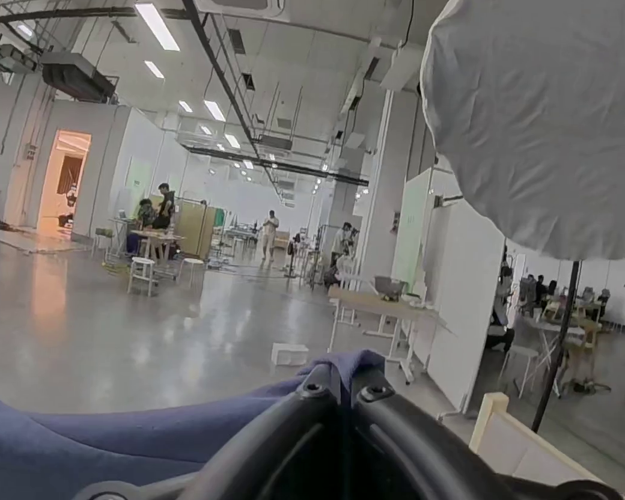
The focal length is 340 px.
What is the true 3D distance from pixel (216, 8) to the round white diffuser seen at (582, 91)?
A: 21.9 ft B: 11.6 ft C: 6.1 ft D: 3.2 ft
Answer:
B
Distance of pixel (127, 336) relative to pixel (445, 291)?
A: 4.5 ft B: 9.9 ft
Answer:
B
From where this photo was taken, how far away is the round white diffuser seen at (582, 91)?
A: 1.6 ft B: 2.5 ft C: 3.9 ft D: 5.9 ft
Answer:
A
